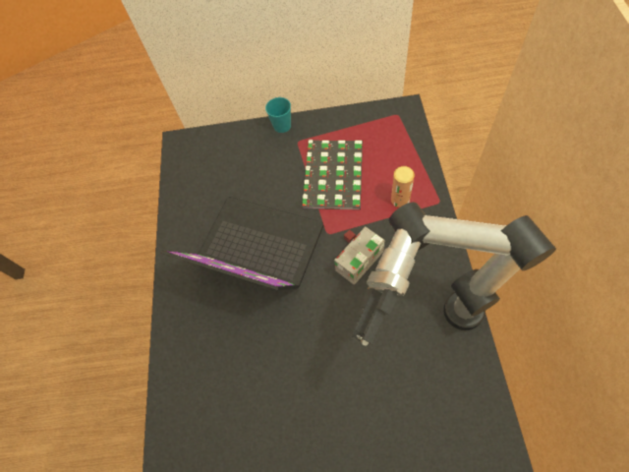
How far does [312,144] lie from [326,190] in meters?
0.183

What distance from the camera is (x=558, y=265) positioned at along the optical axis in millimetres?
1375

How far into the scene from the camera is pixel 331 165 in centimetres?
140.6

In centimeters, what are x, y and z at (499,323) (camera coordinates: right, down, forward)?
(78.5, 36.9, 194.4)

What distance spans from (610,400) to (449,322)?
0.493m

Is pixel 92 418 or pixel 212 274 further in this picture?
pixel 92 418

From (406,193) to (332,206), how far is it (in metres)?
0.217

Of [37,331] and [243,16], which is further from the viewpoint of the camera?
[37,331]

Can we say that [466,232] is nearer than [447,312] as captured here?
Yes

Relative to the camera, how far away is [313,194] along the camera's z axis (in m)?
1.363

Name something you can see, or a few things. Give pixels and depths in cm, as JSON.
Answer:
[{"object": "book", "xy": [333, 175], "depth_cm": 138.8}, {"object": "box", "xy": [359, 255], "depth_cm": 119.1}, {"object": "cup", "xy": [278, 109], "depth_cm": 148.6}, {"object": "can", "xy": [402, 186], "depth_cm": 122.6}]

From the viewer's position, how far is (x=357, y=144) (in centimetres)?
143.6

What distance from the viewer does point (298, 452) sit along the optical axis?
3.443 feet

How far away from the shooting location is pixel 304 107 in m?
1.842

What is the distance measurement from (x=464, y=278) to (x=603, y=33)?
63.1cm

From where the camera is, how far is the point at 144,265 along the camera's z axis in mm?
2380

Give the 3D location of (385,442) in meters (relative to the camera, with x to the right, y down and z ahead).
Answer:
(0.162, 0.470, 1.043)

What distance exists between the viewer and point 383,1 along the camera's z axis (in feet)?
4.819
